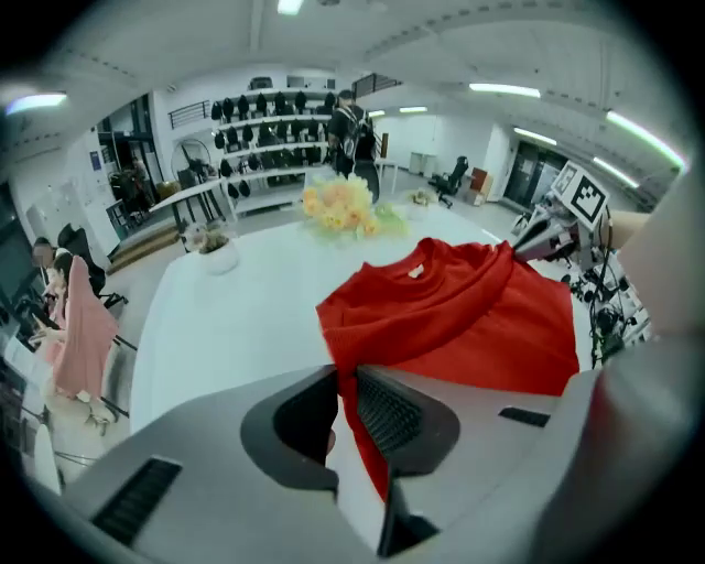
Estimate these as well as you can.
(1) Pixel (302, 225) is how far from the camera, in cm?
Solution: 34.3 cm
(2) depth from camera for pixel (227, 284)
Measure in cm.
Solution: 21.6 cm
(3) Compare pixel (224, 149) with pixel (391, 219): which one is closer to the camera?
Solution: Pixel (391, 219)
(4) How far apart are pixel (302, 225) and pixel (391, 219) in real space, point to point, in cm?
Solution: 19.2 cm
